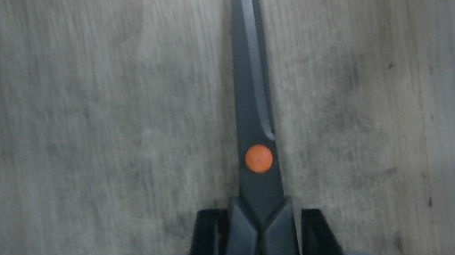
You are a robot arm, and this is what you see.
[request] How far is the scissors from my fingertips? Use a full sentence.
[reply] Distance from the claw tips to the scissors is estimated at 13 mm.
